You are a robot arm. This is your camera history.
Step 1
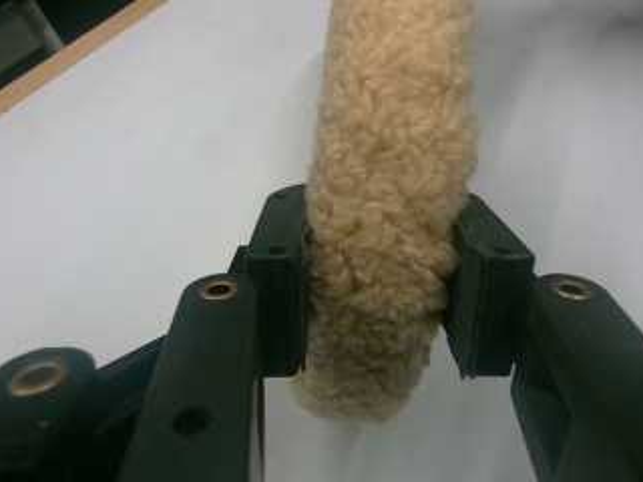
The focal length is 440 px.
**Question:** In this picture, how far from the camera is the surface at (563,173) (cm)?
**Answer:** Close to 21.7 cm.

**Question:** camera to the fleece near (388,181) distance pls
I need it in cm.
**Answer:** Roughly 9.1 cm from the viewpoint.

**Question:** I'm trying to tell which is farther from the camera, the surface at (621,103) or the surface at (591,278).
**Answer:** I think the surface at (621,103).

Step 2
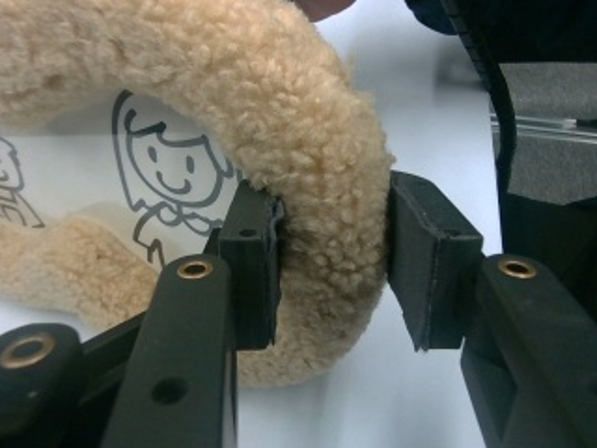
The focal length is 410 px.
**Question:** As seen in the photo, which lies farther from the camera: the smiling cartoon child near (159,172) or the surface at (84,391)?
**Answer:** I'd go with the smiling cartoon child near (159,172).

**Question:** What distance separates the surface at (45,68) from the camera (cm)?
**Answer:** Maybe 9.1 cm.

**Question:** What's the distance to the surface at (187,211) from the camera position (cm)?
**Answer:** Close to 11.7 cm.

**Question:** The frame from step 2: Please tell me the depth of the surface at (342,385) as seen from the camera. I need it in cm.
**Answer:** Roughly 14.8 cm.

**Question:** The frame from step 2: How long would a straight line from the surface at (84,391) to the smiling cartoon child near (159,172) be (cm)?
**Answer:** Roughly 6.1 cm in a straight line.

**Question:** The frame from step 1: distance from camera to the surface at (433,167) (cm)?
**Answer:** Somewhere near 9.1 cm.

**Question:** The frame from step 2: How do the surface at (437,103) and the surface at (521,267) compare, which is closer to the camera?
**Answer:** The surface at (521,267) is nearer the lens.

